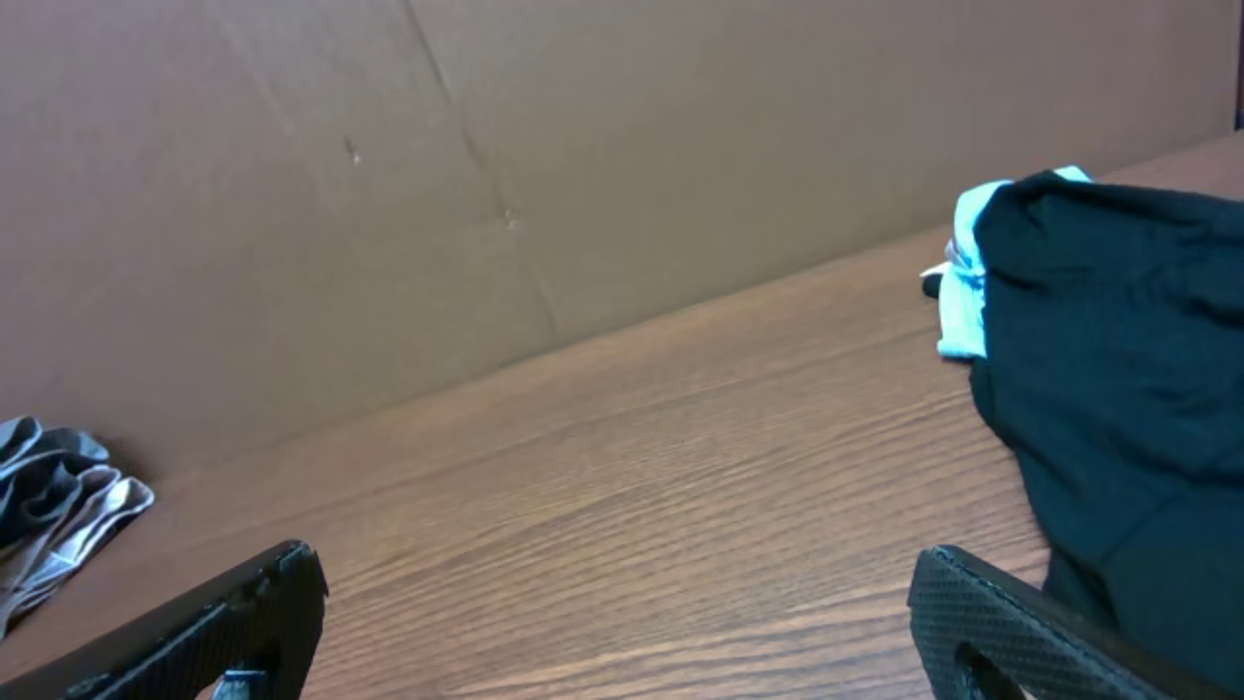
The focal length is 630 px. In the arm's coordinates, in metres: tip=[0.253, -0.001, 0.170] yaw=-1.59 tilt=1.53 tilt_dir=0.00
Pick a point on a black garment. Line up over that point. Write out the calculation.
Black garment: at (1108, 382)
Going straight down, the gripper lands: below the image
Error right in the image ≈ 0.195 m
Error up in the image ≈ 0.193 m
Image right, in the arm's axes = (cos(yaw), sin(yaw)) = (cos(-1.59), sin(-1.59)) = (-0.019, -1.000)
Image up, in the arm's axes = (-sin(yaw), cos(yaw)) = (1.000, -0.019)
Move = error right · image right + error up · image up = 0.195 · (-0.019, -1.000) + 0.193 · (1.000, -0.019) = (0.189, -0.199) m
New position = tip + move = (0.253, -0.001) + (0.189, -0.199) = (0.442, -0.200) m
Length of the move = √(0.189² + (-0.199)²) = 0.274 m
Lined up before moving (within 0.02 m)? 0.274 ≥ 0.02, so no
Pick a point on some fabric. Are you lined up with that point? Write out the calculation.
Fabric: at (961, 290)
Going straight down, the gripper lands: below the image
Error right in the image ≈ 0.200 m
Error up in the image ≈ 0.360 m
Image right, in the arm's axes = (cos(yaw), sin(yaw)) = (cos(-1.59), sin(-1.59)) = (-0.019, -1.000)
Image up, in the arm's axes = (-sin(yaw), cos(yaw)) = (1.000, -0.019)
Move = error right · image right + error up · image up = 0.200 · (-0.019, -1.000) + 0.360 · (1.000, -0.019) = (0.356, -0.207) m
New position = tip + move = (0.253, -0.001) + (0.356, -0.207) = (0.609, -0.208) m
Length of the move = √(0.356² + (-0.207)²) = 0.412 m
Lined up (within 0.02 m)? 0.412 ≥ 0.02, so no
